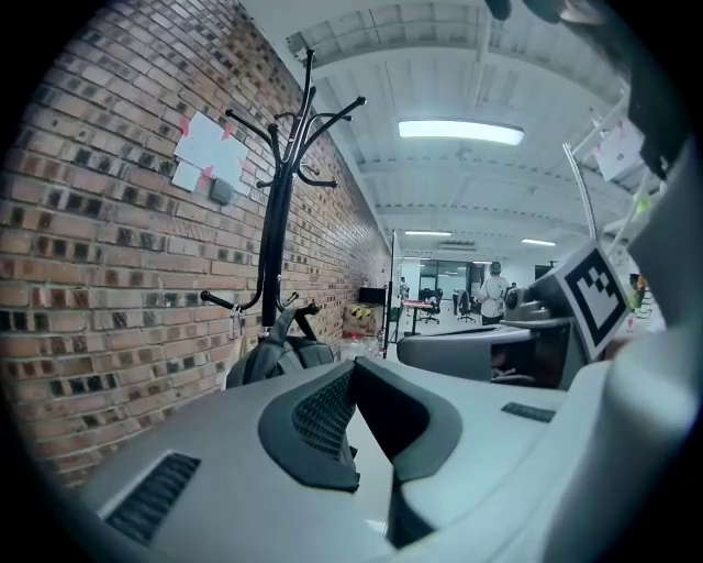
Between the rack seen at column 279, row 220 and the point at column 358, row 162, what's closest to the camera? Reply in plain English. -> The rack seen at column 279, row 220, by the look of it.
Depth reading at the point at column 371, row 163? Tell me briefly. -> Maybe 2.10 m.
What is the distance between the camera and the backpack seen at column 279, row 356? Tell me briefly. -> Around 0.23 m.
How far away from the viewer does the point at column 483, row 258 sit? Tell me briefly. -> It's about 3.56 m away.
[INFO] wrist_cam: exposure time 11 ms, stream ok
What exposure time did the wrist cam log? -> The wrist cam logged an exposure time of 11 ms.
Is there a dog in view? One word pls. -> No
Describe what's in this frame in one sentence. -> A fisheye view of an open office-like space with a brick wall, a black coat stand with a dark bag by it, grey equipment up close, and a person standing in the background.
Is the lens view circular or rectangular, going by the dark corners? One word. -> Circular
